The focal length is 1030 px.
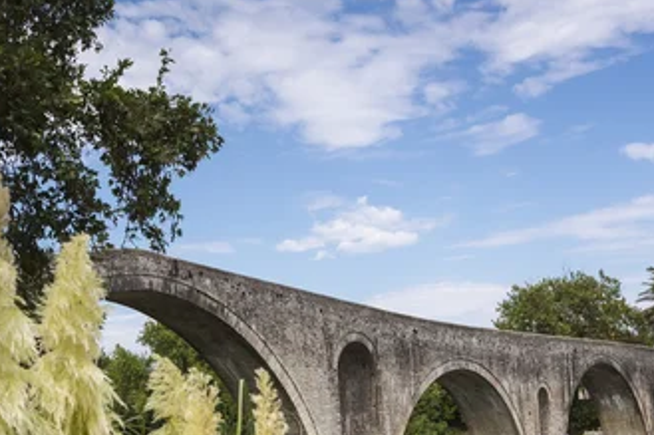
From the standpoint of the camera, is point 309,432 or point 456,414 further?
point 456,414

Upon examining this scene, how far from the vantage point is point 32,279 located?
10.6m

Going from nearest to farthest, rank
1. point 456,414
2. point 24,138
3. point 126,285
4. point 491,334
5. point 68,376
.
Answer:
point 68,376 < point 24,138 < point 126,285 < point 491,334 < point 456,414

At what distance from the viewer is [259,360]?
25.1 meters

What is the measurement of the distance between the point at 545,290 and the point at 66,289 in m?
58.0

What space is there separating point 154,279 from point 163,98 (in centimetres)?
960

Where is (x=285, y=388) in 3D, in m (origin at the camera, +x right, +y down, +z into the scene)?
(-1.04, 4.24, 25.33)

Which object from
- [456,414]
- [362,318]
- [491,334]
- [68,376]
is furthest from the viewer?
[456,414]

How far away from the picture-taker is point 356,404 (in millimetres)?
30457

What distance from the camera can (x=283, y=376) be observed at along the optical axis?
25290mm

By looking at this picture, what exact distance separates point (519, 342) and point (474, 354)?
3905mm

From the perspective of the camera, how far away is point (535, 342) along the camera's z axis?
131 feet

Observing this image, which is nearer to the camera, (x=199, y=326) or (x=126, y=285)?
(x=126, y=285)

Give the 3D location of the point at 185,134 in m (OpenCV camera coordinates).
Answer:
(-1.70, -1.00, 12.33)

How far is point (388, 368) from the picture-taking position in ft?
99.7

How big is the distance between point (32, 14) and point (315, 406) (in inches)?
639

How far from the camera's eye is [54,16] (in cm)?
1277

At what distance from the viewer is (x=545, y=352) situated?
40336mm

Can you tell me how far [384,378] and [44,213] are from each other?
2069 cm

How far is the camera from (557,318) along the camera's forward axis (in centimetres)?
5739

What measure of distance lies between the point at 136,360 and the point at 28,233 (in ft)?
157

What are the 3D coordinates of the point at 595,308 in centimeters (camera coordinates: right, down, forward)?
(1505, 516, 5851)

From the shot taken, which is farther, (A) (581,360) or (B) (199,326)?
(A) (581,360)
